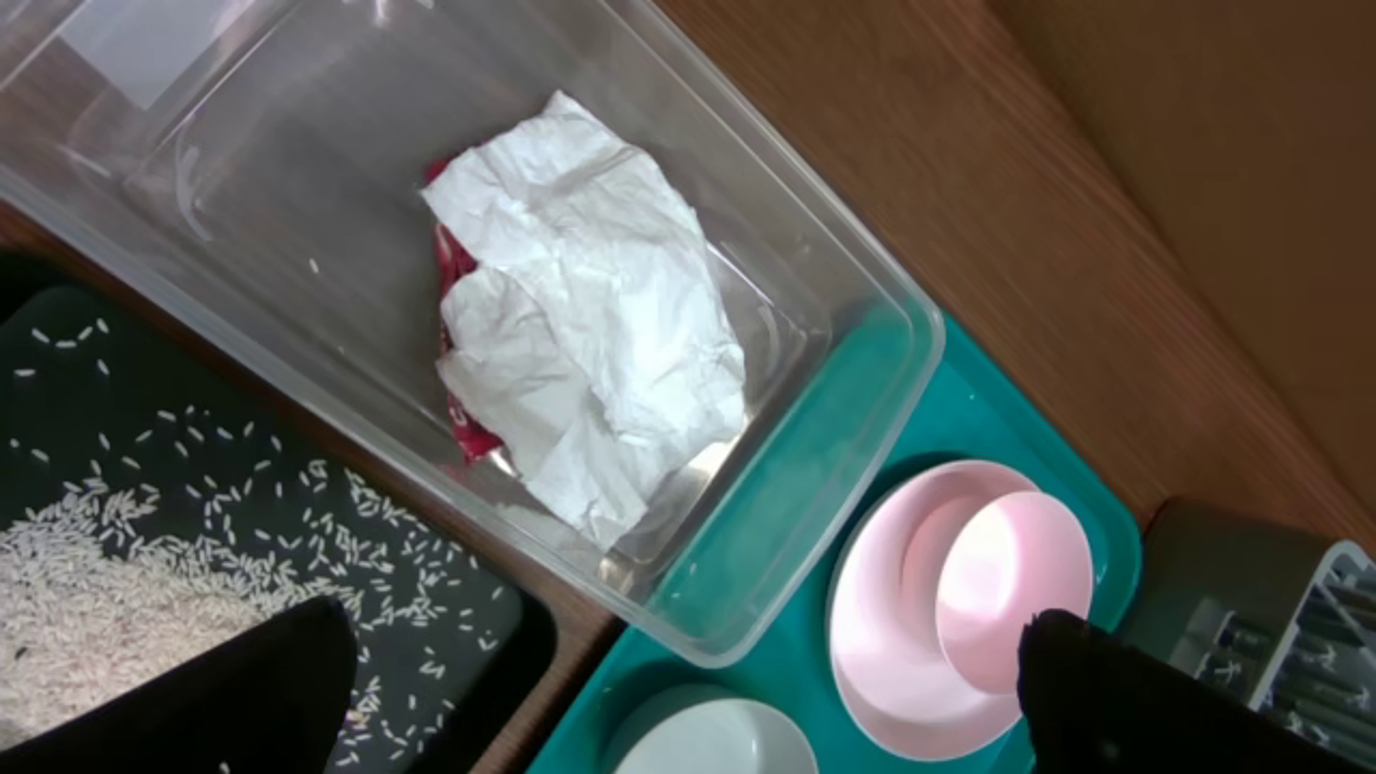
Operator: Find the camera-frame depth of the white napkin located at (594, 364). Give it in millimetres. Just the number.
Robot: 306
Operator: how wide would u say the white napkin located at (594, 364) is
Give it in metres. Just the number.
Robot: 0.176
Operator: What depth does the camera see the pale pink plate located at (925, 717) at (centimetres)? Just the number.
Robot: 44.3
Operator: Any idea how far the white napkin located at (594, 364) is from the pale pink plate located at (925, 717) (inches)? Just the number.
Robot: 12.7
